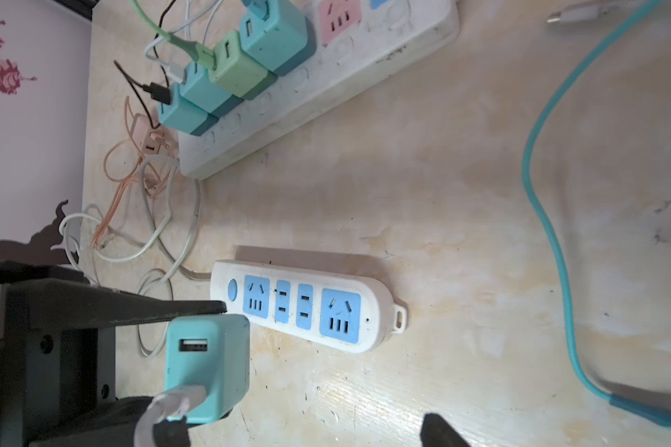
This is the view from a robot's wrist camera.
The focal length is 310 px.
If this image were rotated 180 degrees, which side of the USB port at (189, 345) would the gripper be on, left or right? Left
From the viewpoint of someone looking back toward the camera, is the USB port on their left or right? Right
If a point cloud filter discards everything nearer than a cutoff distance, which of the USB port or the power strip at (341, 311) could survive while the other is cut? The power strip
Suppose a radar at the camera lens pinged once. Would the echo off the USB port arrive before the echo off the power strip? Yes
